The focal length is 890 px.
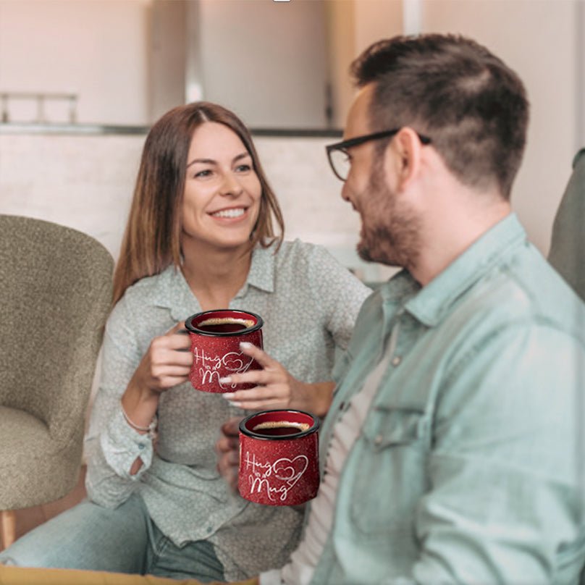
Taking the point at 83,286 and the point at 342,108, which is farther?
the point at 342,108

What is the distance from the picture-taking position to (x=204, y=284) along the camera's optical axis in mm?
1596

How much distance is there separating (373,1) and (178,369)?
204 centimetres

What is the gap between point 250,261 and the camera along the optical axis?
63.3 inches

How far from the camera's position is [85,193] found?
9.52ft

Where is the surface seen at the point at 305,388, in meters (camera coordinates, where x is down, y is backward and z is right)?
(0.15, -1.35, 0.02)

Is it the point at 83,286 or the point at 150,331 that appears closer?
the point at 150,331

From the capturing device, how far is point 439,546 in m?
0.79

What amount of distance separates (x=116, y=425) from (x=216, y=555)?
0.27 metres

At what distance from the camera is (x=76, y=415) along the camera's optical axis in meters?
1.79

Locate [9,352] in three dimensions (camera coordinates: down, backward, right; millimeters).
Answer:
(140, -2068, -655)

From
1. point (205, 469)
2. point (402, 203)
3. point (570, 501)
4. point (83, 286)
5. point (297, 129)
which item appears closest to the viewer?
point (570, 501)

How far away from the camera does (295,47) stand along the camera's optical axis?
3195 millimetres

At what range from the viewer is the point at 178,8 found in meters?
3.13

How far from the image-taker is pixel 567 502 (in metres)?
0.77

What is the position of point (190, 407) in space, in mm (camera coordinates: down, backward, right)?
(200, -1543, -177)

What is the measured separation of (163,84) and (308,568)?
243 centimetres

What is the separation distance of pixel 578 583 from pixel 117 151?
2.31m

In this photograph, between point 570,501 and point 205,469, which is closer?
point 570,501

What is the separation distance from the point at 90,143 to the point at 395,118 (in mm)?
2124

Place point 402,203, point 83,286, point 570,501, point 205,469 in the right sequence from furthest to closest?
point 83,286 → point 205,469 → point 402,203 → point 570,501

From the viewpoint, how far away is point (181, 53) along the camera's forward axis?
3164 millimetres

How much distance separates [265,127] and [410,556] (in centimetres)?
238
